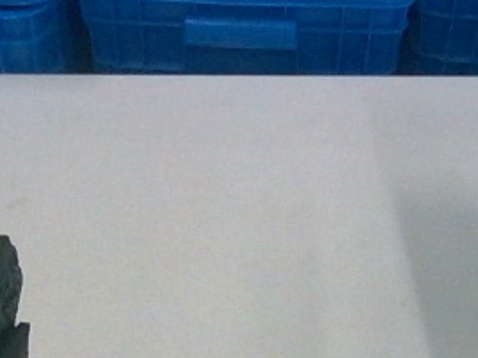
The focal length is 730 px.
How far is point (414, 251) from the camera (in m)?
0.45
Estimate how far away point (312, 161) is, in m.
0.53
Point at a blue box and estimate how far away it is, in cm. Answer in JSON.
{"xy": [140, 33], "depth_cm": 68.2}
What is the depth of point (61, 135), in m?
0.56
